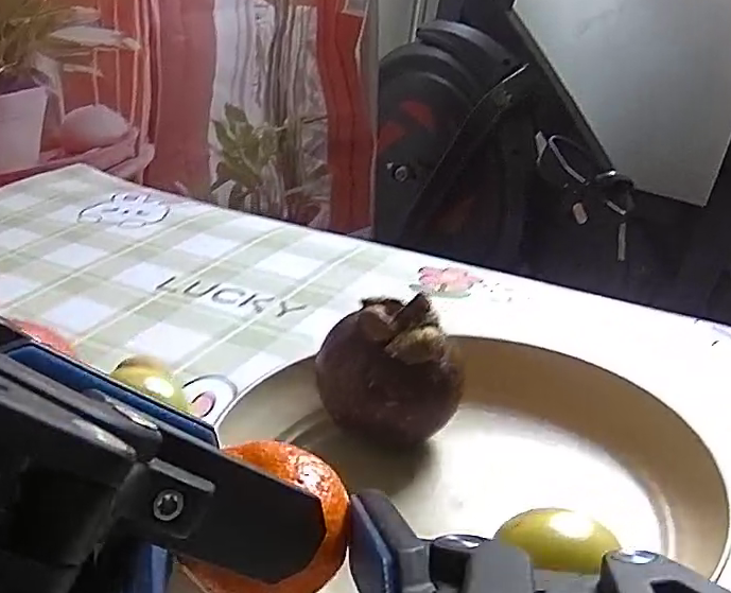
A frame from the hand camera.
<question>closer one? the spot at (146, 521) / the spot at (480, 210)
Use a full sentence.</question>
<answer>The spot at (146, 521) and the spot at (480, 210) differ in depth, and the closer of them is the spot at (146, 521).</answer>
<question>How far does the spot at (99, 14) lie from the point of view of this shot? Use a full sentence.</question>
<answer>The z-distance from the camera to the spot at (99, 14) is 31.3 inches.</answer>
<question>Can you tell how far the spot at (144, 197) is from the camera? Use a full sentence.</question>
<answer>The estimated depth of the spot at (144, 197) from the camera is 24.7 inches.</answer>
